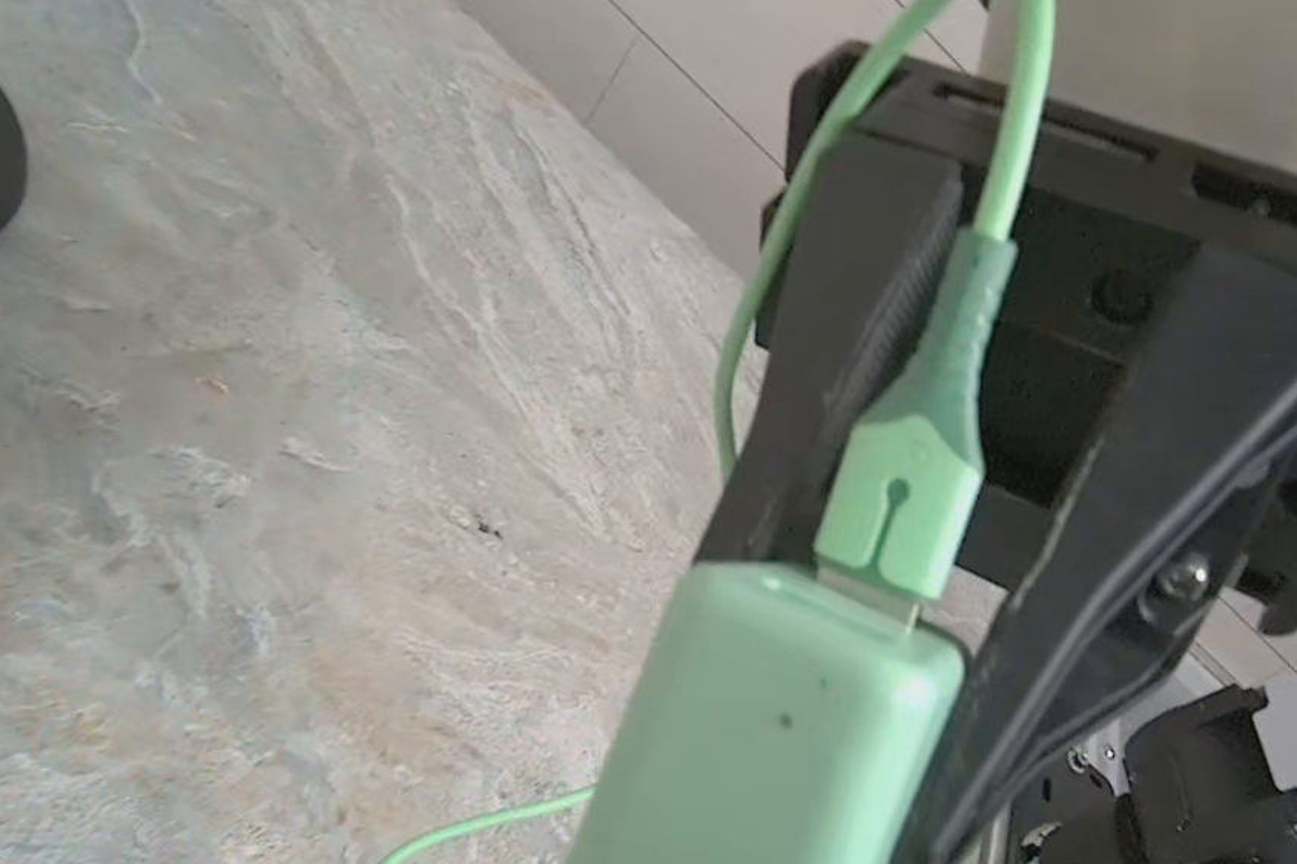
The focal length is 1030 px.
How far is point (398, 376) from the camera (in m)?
0.45
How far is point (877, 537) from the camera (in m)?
0.11
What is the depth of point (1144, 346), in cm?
13.0
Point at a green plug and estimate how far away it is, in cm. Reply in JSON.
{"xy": [904, 491], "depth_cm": 10.8}
